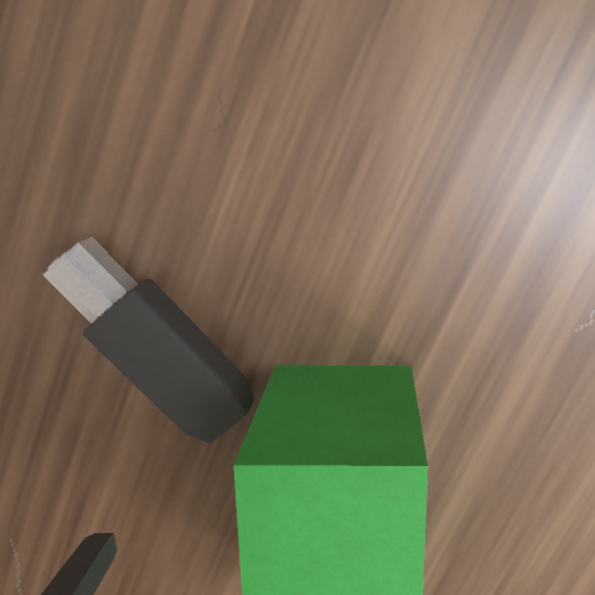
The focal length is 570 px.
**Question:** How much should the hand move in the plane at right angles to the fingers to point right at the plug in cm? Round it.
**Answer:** 5 cm to the left / 2 cm up.

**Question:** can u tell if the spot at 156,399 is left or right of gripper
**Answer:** Left.

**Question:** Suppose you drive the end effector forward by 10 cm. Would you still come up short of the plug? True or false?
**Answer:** False.

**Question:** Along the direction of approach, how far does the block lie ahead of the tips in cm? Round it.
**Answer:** 1 cm.

